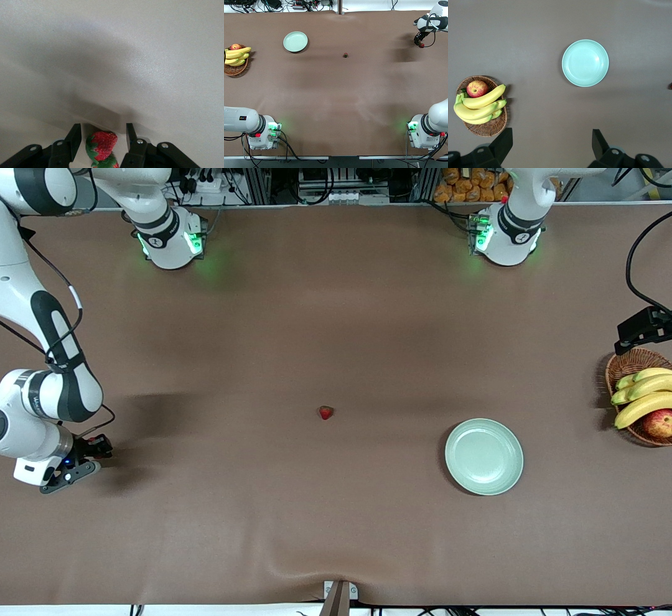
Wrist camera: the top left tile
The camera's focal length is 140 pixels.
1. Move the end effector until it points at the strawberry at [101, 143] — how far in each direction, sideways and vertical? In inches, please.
Left by 0.1 inches and down by 0.2 inches.
